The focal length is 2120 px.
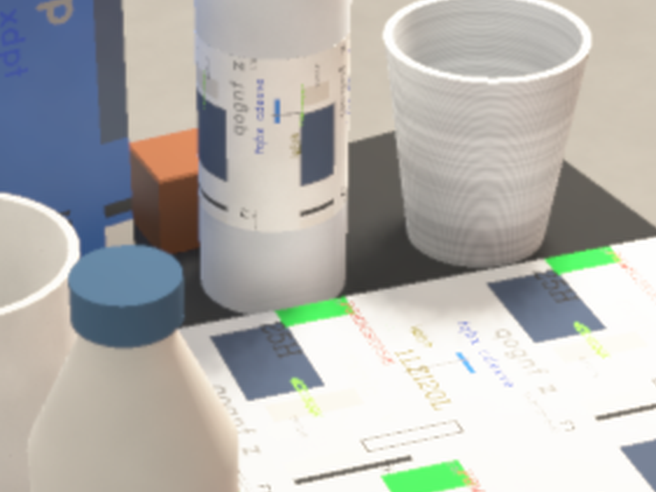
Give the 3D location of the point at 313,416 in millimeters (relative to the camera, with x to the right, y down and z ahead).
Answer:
(-5, 63, 783)

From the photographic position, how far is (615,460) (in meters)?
0.762

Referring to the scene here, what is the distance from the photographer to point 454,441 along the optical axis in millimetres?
771

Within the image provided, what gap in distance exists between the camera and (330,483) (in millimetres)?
748

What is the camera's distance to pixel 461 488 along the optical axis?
2.451 ft

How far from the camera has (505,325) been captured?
83.7 centimetres

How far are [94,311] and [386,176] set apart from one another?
429mm

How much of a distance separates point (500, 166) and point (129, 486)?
34.4 cm

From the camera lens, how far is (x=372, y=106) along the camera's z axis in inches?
117.69

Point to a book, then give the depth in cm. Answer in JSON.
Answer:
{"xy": [517, 425], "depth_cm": 78.0}

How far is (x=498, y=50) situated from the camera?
91.1 cm

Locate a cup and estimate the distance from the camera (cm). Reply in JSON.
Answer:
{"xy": [482, 129], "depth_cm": 84.9}

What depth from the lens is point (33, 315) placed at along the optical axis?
2.167ft

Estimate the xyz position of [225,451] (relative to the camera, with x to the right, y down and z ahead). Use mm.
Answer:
(-28, 55, 569)
